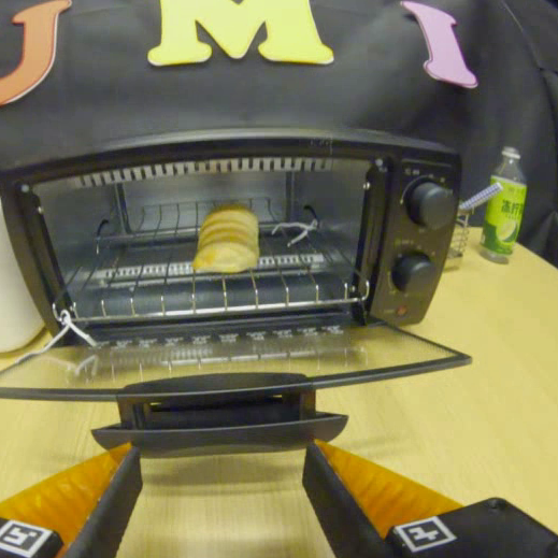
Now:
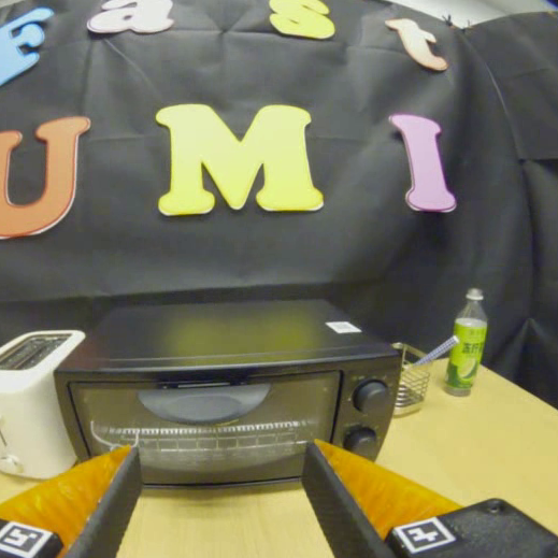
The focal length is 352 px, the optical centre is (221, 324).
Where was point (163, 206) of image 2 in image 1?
[154, 57]
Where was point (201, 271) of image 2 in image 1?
[198, 119]
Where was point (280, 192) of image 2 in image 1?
[285, 46]
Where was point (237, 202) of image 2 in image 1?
[237, 52]
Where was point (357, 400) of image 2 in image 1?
[411, 206]
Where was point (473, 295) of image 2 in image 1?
[509, 152]
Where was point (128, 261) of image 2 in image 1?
[114, 115]
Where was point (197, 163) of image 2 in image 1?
[190, 22]
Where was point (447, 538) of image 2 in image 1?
on the gripper
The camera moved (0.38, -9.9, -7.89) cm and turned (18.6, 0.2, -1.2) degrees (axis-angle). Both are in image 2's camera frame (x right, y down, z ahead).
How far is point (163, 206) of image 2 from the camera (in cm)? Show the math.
In image 1: (154, 57)
Lens distortion: too large to triangulate
Estimated depth ≈ 65.7 cm
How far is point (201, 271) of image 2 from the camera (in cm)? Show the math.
In image 1: (198, 119)
Lens distortion: too large to triangulate
Estimated depth ≈ 68.0 cm
